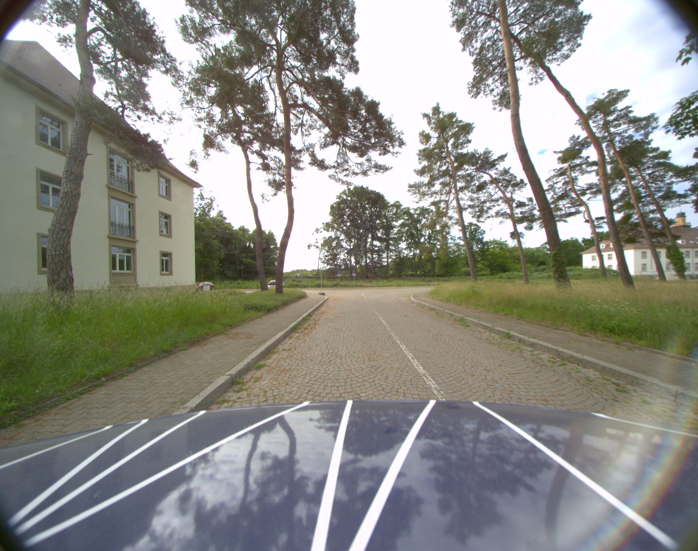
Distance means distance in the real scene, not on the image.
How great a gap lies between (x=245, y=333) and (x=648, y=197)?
52.3 meters

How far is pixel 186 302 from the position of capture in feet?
22.3

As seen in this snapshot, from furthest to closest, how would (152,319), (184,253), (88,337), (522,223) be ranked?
1. (522,223)
2. (184,253)
3. (152,319)
4. (88,337)

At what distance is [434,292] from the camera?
1995 cm

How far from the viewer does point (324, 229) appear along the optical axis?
73465 mm

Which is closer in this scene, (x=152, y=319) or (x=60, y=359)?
(x=60, y=359)

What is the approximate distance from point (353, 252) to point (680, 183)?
62.1 meters

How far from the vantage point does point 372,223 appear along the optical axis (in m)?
69.2

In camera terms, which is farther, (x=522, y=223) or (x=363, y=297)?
(x=522, y=223)

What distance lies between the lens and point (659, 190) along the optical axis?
112 ft

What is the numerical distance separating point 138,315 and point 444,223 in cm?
2902

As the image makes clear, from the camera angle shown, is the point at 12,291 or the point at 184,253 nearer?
the point at 12,291

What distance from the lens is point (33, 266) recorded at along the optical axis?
13.0m

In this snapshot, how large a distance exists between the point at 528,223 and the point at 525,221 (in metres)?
2.37

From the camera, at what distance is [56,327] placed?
4577mm

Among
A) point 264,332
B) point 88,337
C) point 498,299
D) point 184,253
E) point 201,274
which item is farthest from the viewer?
point 201,274

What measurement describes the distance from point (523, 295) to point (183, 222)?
28660 mm

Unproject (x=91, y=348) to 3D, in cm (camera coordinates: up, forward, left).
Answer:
(-120, 418, 442)

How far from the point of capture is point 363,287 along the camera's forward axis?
40.5 m

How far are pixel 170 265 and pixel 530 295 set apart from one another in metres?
27.3

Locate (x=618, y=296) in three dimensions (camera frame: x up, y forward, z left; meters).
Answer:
(-0.64, 8.57, -9.36)

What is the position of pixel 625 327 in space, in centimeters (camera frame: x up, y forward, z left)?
(-107, 538, -603)

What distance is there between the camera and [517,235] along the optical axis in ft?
89.2
